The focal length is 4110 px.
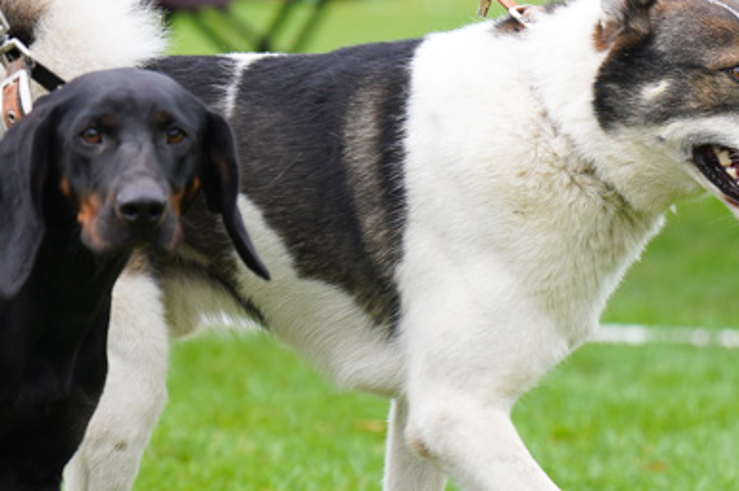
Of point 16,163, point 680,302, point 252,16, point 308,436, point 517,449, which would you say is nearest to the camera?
point 16,163

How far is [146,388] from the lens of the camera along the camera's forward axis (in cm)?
761

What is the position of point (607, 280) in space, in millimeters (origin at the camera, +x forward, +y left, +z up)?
(7493, -434, -65)

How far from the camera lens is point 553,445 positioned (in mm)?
10949

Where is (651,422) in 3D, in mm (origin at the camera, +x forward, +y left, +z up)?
(11384, -782, -492)

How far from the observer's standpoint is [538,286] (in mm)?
7259

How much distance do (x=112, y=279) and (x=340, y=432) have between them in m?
5.23

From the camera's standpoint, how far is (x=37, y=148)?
5645 millimetres

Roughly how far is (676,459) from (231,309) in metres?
3.10

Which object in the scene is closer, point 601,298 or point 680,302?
point 601,298

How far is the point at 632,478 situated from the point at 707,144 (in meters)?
2.98

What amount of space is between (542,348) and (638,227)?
392 mm

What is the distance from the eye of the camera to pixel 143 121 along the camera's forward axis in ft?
18.5

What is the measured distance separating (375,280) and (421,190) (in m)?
0.19

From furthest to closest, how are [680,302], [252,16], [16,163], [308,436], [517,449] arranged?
[252,16], [680,302], [308,436], [517,449], [16,163]

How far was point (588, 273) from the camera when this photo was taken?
24.2 ft

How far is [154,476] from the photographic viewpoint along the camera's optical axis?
10113 mm

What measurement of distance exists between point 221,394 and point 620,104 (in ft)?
15.0

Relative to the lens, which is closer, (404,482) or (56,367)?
(56,367)

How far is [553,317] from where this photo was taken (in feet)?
24.0

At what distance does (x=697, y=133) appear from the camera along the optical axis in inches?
290

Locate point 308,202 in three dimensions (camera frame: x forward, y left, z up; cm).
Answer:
(755, 11, 8)

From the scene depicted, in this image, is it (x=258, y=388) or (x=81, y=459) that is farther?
(x=258, y=388)
